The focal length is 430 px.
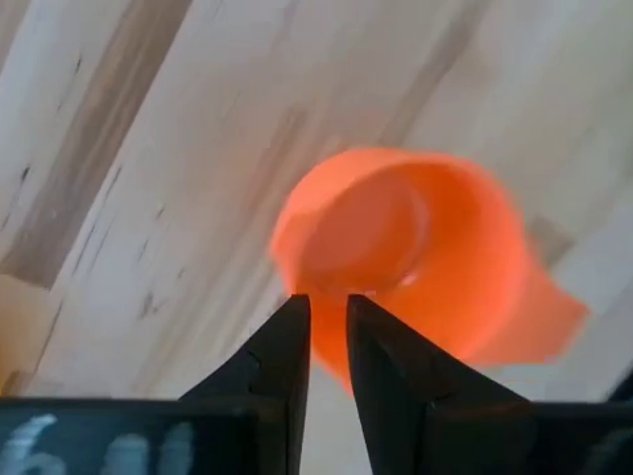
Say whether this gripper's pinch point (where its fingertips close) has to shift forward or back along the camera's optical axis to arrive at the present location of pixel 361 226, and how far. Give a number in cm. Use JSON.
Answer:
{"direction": "forward", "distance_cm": 7.0}

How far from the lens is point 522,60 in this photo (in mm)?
189

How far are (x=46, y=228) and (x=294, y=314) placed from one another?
4.82 inches

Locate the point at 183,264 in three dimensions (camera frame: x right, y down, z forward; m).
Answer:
(-0.056, 0.012, 0.179)

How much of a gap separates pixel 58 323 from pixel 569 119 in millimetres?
246

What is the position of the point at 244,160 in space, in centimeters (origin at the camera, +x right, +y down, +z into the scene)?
(-2.9, -3.1, 17.1)

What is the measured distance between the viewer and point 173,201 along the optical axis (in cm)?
16.9

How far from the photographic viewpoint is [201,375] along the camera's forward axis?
0.198 metres

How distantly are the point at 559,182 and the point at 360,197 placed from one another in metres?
0.110

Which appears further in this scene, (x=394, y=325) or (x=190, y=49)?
(x=190, y=49)

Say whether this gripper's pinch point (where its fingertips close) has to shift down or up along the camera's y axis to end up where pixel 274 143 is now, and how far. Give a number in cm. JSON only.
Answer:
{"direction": "up", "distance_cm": 5.8}

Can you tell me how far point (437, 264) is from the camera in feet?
0.597

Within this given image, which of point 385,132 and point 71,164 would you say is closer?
point 71,164

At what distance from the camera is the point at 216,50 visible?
0.510 ft

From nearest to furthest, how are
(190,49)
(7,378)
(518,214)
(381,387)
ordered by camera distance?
(381,387) < (190,49) < (7,378) < (518,214)

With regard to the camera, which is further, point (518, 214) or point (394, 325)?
point (518, 214)

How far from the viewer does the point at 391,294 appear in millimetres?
192

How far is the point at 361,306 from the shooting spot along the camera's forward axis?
9.9cm

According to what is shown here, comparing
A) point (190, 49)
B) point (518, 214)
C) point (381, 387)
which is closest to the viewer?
point (381, 387)

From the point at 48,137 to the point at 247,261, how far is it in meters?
0.090

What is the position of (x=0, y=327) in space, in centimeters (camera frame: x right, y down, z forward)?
(-12.9, 3.7, 16.7)

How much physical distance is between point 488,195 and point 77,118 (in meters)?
0.148

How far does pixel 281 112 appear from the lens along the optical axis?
0.169m

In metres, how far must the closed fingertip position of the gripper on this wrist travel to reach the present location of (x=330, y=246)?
0.072

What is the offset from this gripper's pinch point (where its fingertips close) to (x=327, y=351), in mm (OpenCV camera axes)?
(-1, 20, 39)

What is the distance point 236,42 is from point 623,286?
9.69 inches

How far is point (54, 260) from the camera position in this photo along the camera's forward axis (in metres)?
0.164
